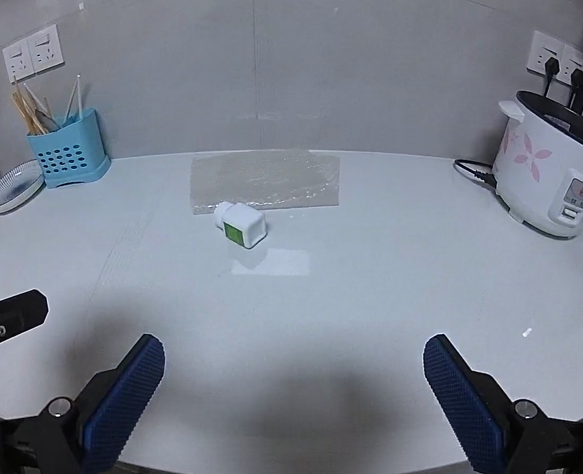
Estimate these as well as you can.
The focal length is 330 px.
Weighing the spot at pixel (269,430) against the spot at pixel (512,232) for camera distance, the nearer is the spot at pixel (269,430).
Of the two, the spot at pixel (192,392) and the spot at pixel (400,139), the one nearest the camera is the spot at pixel (192,392).
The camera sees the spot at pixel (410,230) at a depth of 18.2 inches.
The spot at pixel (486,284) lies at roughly 15.3 inches from the camera.
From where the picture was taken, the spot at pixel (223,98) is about 21.6 inches away.
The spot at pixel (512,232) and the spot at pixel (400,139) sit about 10.9 inches from each other.
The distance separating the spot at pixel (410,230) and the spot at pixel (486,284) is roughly 5.4 inches.
